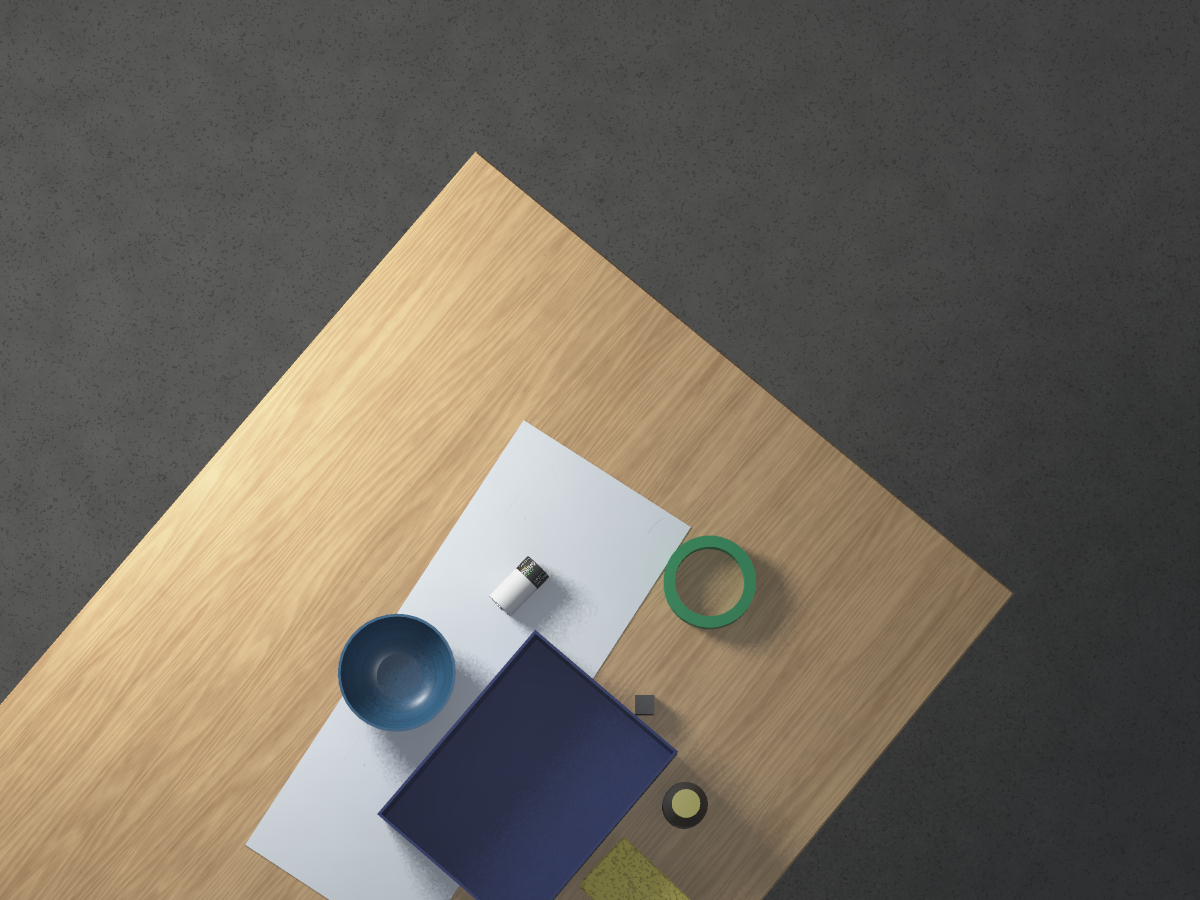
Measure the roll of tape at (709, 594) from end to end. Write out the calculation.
Real size: about 10.0 cm
Edge pixels: (709, 536), (709, 628)
Size in pixels = 628 - 536 = 92 px
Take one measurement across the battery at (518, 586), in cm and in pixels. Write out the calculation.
Real size: about 6.2 cm
Edge pixels: (499, 607), (538, 566)
Size in pixels = sqrt((538 - 499)^2 + (607 - 566)^2) = 57 px
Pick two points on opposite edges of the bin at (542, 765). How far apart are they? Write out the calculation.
Real size: about 26.3 cm
Edge pixels: (449, 875), (607, 691)
Size in pixels = sqrt((607 - 449)^2 + (875 - 691)^2) = 243 px
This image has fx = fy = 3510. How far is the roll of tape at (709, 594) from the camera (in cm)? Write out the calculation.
Distance from the camera = focal length * real size / size in pixels = 3510 * 10.0 / 92 = 381.5 cm
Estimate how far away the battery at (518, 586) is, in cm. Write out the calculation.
Distance from the camera = focal length * real size / size in pixels = 3510 * 6.2 / 57 = 381.8 cm
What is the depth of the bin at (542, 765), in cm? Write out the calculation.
Distance from the camera = focal length * real size / size in pixels = 3510 * 26.3 / 243 = 379.9 cm
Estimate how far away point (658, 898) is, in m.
3.77
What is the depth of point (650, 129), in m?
4.88
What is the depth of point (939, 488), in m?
4.81
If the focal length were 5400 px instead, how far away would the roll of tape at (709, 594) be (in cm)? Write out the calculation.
Distance from the camera = focal length * real size / size in pixels = 5400 * 10.0 / 92 = 587.0 cm
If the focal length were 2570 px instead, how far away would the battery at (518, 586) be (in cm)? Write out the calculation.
Distance from the camera = focal length * real size / size in pixels = 2570 * 6.2 / 57 = 279.5 cm
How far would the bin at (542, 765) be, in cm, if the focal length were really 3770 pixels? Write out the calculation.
Distance from the camera = focal length * real size / size in pixels = 3770 * 26.3 / 243 = 408.0 cm
